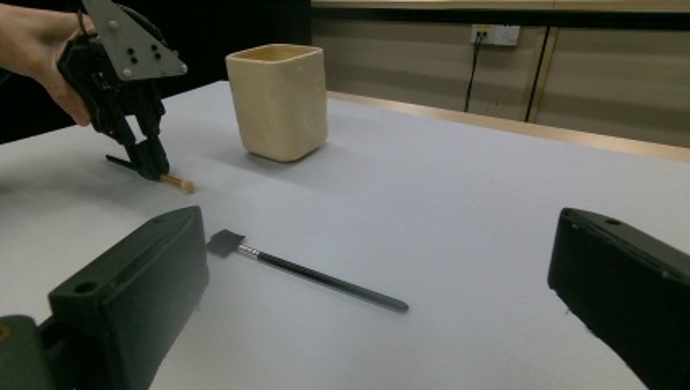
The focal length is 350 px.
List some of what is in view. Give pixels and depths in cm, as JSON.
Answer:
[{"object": "cup", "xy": [279, 103], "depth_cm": 35.0}]

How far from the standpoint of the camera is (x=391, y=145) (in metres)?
0.419

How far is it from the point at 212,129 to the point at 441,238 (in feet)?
1.173

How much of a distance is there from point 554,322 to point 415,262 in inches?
3.53

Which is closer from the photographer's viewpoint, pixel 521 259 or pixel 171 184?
pixel 521 259

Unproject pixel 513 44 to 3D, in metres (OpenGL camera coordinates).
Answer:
(0.625, 0.557, -1.294)

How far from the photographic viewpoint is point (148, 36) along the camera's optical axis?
29.4cm

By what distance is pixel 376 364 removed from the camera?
18.9 cm

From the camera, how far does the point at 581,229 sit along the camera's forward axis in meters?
0.079

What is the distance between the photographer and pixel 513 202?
310mm

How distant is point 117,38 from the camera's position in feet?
0.914

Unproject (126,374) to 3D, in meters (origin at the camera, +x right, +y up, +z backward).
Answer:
(-0.036, -0.029, -0.058)

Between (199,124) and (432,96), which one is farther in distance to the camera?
(432,96)

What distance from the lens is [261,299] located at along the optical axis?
0.230 metres

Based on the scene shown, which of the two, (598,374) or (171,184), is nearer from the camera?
(598,374)

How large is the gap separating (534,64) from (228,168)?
1324 mm

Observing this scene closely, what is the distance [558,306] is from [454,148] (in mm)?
225

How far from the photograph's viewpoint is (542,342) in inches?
7.68
